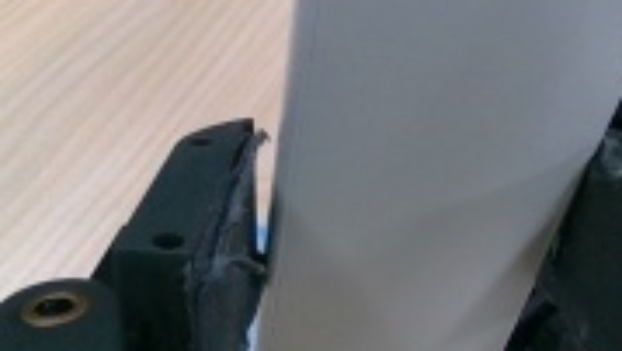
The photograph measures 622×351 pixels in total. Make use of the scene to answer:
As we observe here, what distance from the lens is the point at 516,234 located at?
91 mm

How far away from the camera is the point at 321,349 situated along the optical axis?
10.3cm

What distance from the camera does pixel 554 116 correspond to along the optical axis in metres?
0.08

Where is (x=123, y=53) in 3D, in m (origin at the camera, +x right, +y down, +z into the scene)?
(-0.097, -0.064, 0.397)

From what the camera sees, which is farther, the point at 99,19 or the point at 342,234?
the point at 99,19

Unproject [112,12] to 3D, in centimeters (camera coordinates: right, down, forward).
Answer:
(-11.0, -9.2, 42.4)

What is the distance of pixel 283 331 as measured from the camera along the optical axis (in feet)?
0.33

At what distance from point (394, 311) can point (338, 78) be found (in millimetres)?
35

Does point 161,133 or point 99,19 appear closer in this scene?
point 161,133

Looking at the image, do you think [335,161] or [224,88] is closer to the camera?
[335,161]

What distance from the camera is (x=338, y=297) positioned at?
0.10 meters

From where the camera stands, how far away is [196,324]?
76mm

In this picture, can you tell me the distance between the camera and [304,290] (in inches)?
3.78

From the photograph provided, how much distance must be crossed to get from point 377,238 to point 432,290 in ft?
0.04

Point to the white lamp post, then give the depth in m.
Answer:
[463,126], 0.082 m

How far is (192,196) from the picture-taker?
8.6 centimetres

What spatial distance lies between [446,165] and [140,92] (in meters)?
0.31

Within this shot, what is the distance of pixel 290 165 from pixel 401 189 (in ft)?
0.04
